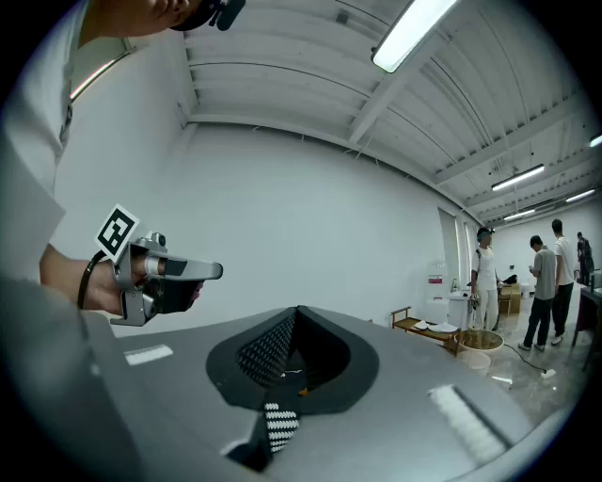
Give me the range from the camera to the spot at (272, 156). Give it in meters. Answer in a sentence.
In this image, the depth of the spot at (272, 156) is roughly 1.38m.
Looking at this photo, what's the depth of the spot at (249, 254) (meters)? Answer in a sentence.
The distance from the camera to the spot at (249, 254) is 1.17m.
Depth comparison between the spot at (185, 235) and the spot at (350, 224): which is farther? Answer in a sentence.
Of the spot at (185, 235) and the spot at (350, 224), the more remote from the camera is the spot at (350, 224).
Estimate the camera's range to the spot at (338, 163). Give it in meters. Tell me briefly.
The spot at (338, 163) is at a depth of 1.57m.
